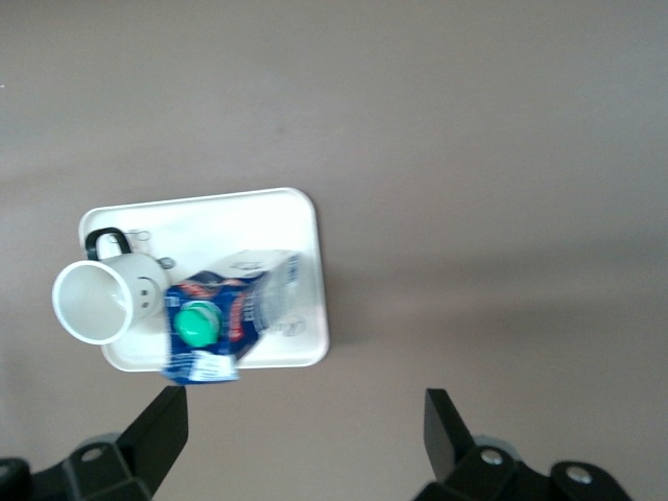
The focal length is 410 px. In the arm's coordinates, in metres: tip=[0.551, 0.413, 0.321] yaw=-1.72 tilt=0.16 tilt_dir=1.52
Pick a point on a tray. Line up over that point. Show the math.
Tray: at (312, 314)
Going straight down, the gripper lands at: (368, 266)
Error right in the picture ≈ -0.068 m
Error up in the picture ≈ -0.060 m
Picture right, in the arm's axes = (cos(yaw), sin(yaw)) = (cos(-1.72), sin(-1.72)) = (-0.149, -0.989)
Picture up, in the arm's axes = (-sin(yaw), cos(yaw)) = (0.989, -0.149)
Move = error right × picture right + error up × picture up = -0.068 × (-0.149, -0.989) + (-0.060) × (0.989, -0.149) = (-0.049, 0.076) m
Goal = tip + move = (0.551, 0.413) + (-0.049, 0.076) = (0.502, 0.489) m
Distance to move = √((-0.049)² + 0.076²) = 0.090 m
Already lined up (within 0.02 m)? 0.090 ≥ 0.02, so no
